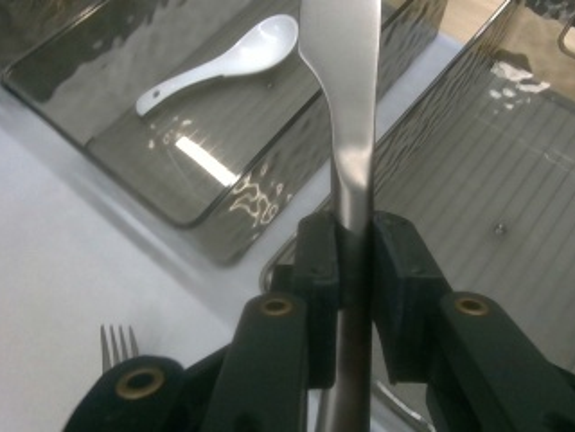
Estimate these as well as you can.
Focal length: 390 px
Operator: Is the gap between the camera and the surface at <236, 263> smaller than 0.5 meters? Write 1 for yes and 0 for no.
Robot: 1
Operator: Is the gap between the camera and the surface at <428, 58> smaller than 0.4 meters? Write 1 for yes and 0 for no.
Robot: 1
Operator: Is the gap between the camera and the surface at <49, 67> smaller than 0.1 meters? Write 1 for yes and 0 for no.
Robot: 0
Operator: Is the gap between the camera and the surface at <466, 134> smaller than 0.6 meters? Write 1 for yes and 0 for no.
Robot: 1
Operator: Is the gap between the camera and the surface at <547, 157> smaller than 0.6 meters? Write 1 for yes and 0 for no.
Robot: 1
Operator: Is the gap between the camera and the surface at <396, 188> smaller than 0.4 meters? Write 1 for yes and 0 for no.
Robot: 1
